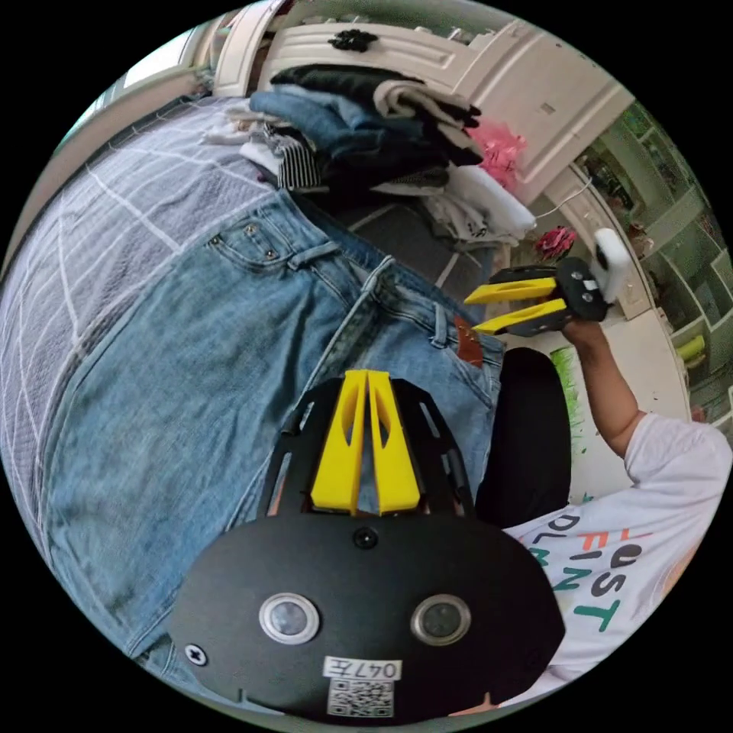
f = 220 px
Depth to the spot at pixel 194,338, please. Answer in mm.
Somewhere near 180 mm.
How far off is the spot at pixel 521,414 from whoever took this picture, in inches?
I'd estimate 10.8 in.
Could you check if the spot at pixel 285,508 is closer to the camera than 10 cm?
yes
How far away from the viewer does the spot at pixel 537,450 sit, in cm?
Depth: 24.4 cm.
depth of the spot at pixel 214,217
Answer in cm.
Roughly 22.5 cm.
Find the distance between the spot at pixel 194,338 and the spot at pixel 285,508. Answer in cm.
My estimate is 21.5 cm.
